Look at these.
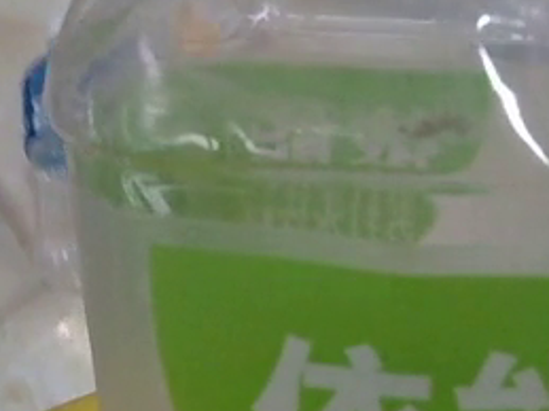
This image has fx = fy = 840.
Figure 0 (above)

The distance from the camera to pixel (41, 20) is fifty-three centimetres.
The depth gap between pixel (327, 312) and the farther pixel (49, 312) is forty-two centimetres.
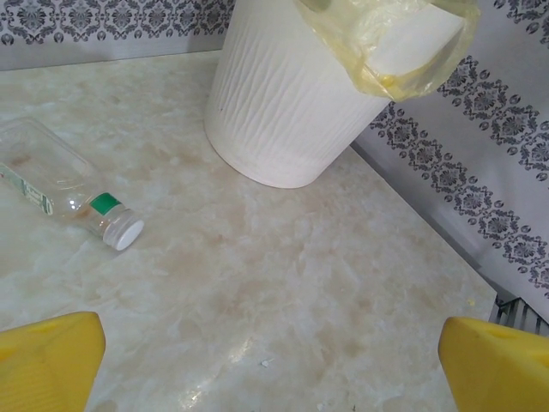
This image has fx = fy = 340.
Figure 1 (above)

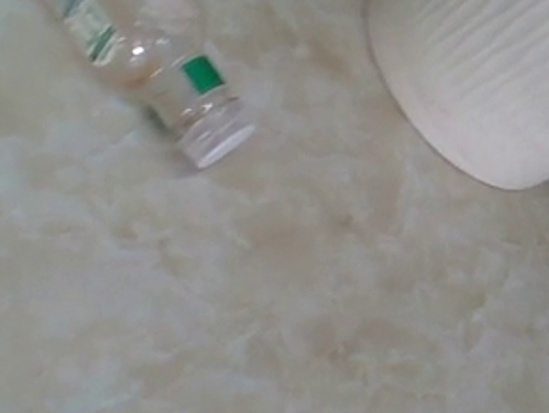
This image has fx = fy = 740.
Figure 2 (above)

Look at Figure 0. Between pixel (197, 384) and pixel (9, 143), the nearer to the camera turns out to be pixel (197, 384).
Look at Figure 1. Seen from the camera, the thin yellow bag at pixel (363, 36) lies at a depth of twenty-nine centimetres.
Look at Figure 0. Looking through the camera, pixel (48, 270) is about forty-eight centimetres away.
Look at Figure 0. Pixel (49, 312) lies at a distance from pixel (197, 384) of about forty-three centimetres.
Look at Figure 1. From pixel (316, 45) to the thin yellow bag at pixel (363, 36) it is six centimetres.
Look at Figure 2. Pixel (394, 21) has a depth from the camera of fifty-four centimetres.
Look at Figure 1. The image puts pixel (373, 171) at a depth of sixty-seven centimetres.
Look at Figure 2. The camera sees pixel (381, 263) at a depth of forty-seven centimetres.
